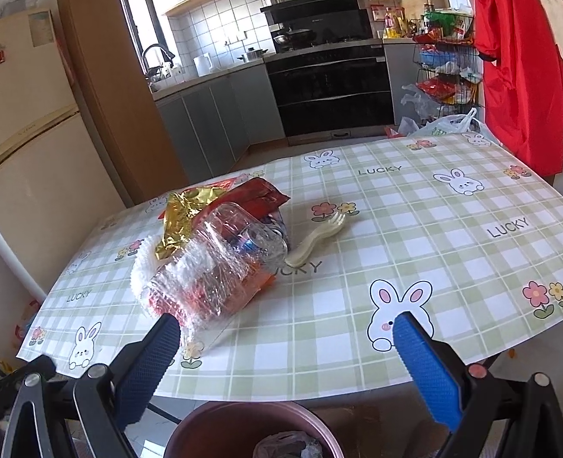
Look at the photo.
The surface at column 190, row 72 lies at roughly 2.29 m from the camera.
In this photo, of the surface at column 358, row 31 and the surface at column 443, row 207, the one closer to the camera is the surface at column 443, row 207.
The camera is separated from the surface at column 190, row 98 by 1.39 m.
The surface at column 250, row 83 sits 1.88 m from the camera.
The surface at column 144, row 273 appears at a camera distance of 0.33 m.
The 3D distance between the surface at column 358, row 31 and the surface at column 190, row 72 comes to 1.67 m.
